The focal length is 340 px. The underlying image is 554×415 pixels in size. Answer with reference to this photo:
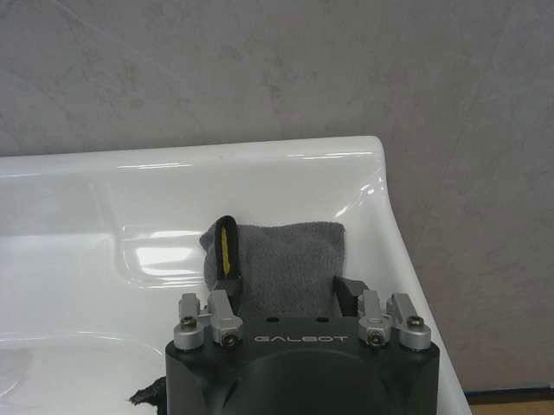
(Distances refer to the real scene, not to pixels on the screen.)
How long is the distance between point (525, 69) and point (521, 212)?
0.171m

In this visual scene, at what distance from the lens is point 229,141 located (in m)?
0.263

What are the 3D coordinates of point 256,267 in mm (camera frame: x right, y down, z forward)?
(-11, 39, 224)

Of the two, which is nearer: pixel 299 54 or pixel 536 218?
pixel 299 54

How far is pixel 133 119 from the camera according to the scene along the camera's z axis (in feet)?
0.801

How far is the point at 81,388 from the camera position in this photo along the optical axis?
22.1cm

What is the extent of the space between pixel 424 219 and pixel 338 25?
0.220m

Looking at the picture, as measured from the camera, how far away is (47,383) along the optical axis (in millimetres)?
225

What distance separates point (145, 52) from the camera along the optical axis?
0.211 metres

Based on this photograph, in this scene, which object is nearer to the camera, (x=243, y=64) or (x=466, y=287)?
(x=243, y=64)

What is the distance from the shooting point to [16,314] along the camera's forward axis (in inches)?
9.54

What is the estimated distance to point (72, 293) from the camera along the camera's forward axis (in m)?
0.252

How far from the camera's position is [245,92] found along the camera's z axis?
0.235m

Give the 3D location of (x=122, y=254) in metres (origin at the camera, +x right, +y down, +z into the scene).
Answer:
(-0.120, 0.036, 0.265)

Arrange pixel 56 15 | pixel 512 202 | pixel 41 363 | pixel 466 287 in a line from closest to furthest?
pixel 56 15 → pixel 41 363 → pixel 512 202 → pixel 466 287

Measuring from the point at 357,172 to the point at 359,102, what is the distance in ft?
0.171

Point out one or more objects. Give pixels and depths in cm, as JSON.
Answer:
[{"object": "dark towel", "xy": [281, 246], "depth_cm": 23.2}]

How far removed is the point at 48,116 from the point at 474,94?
1.030 feet
